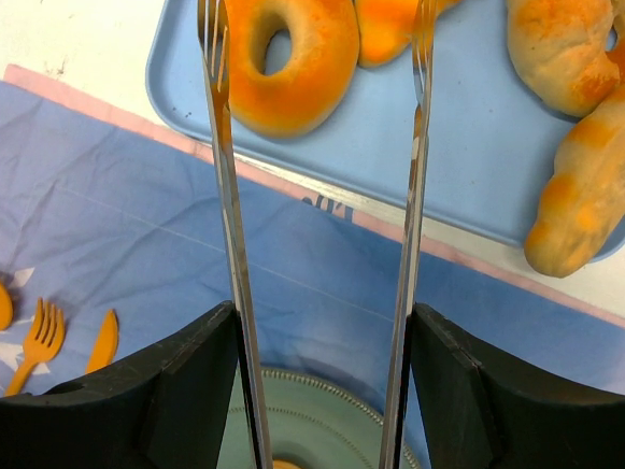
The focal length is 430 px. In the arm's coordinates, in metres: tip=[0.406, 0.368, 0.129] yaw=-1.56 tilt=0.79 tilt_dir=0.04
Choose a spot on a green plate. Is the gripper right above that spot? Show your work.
Green plate: at (324, 430)
Going straight down, the gripper lands at: (331, 272)
Gap right in the picture ≈ -0.005 m
Gap up in the picture ≈ -0.100 m
Picture right, in the arm's axes = (cos(yaw), sin(yaw)) = (cos(-1.56), sin(-1.56)) = (0.011, -1.000)
Picture up, in the arm's axes = (-sin(yaw), cos(yaw)) = (1.000, 0.011)
Move = gap right × picture right + gap up × picture up = -0.005 × (0.011, -1.000) + (-0.100) × (1.000, 0.011) = (-0.100, 0.004) m
Target = tip + move = (0.406, 0.368) + (-0.100, 0.004) = (0.306, 0.372) m
Length of the move = √((-0.100)² + 0.004²) = 0.100 m
Lined up (within 0.02 m)? 0.100 ≥ 0.02, so no
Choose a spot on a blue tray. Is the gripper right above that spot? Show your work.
Blue tray: at (496, 137)
Going straight down, the gripper lands at: (331, 272)
Gap right in the picture ≈ 0.101 m
Gap up in the picture ≈ 0.082 m
Picture right, in the arm's axes = (cos(yaw), sin(yaw)) = (cos(-1.56), sin(-1.56)) = (0.011, -1.000)
Picture up, in the arm's axes = (-sin(yaw), cos(yaw)) = (1.000, 0.011)
Move = gap right × picture right + gap up × picture up = 0.101 × (0.011, -1.000) + 0.082 × (1.000, 0.011) = (0.083, -0.100) m
Target = tip + move = (0.406, 0.368) + (0.083, -0.100) = (0.489, 0.268) m
Length of the move = √(0.083² + (-0.100)²) = 0.130 m
Lined up (within 0.02 m)? 0.130 ≥ 0.02, so no
